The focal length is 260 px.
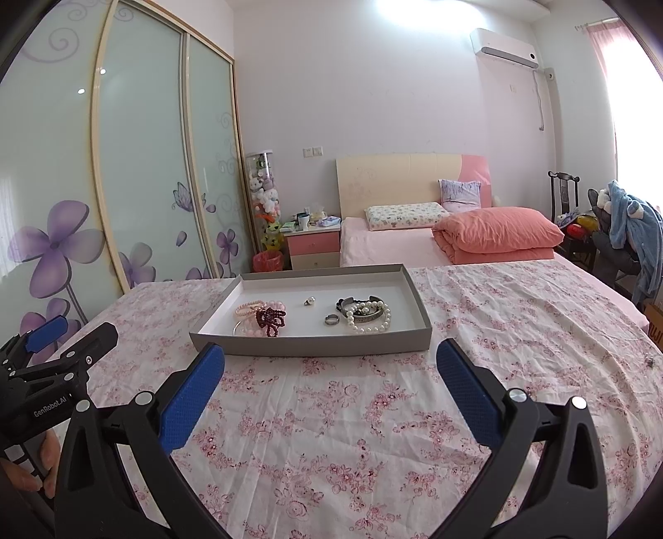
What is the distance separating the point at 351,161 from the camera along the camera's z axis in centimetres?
211.7

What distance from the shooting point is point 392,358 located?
0.953ft

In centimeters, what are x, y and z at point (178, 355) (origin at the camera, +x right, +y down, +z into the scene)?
(-23.1, 13.0, 32.2)

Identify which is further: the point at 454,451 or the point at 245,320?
the point at 245,320

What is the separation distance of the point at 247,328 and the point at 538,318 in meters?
0.457

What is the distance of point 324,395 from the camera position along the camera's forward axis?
0.819 feet

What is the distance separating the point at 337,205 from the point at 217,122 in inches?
52.07

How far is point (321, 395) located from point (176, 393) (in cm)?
21.3

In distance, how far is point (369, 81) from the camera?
1.861 m

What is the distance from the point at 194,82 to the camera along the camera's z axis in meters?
1.273

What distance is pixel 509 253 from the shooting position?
106.1 cm

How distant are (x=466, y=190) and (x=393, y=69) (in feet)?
4.390

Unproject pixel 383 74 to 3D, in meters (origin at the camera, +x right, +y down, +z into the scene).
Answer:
(0.487, -1.793, 1.825)

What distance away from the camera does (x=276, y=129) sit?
208.6cm

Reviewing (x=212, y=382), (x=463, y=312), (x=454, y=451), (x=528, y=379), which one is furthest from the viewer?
(x=463, y=312)

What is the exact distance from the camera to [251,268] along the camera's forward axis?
2.374 meters

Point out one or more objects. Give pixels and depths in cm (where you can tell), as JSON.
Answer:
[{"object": "dark red bead string", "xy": [271, 319]}, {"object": "pink bead bracelet", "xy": [252, 307]}, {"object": "white pearl bracelet", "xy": [369, 319]}, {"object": "dark bangle", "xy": [356, 302]}, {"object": "small pearl stud", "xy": [309, 300], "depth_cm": 42.7}, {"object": "metal ring", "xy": [331, 319]}]

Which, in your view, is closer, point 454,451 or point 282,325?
point 454,451
